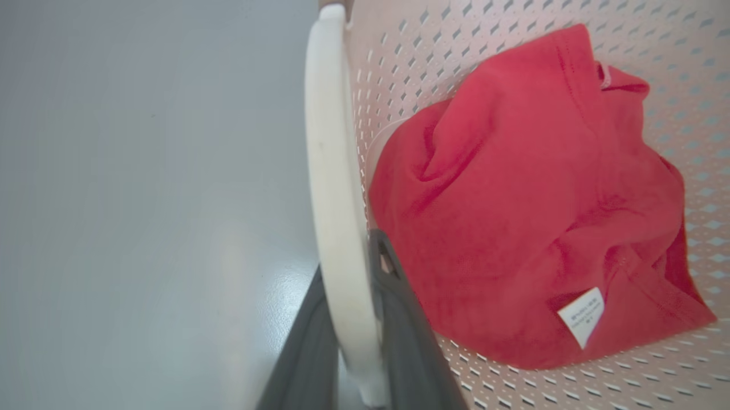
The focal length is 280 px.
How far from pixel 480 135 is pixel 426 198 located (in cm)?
5.1

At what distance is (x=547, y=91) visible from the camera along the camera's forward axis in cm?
16.9

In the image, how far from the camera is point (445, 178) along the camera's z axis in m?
0.169

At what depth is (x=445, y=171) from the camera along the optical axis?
0.172m

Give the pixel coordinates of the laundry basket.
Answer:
(655,56)

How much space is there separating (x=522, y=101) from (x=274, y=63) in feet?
0.811

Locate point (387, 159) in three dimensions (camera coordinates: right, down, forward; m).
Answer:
(0.015, -0.039, 0.188)

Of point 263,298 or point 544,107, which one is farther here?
point 263,298

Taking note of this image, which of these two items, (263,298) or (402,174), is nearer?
(402,174)

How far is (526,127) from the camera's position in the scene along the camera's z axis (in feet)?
0.524

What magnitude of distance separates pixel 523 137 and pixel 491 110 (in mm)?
25

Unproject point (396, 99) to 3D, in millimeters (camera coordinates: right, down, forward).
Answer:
(21, -79, 189)

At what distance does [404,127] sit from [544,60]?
9.4cm

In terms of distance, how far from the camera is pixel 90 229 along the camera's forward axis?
0.266 meters

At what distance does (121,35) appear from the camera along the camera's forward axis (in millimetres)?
338

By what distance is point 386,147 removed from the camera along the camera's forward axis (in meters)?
0.192

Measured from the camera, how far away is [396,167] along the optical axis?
17.9 centimetres

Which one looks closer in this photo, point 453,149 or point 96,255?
point 453,149
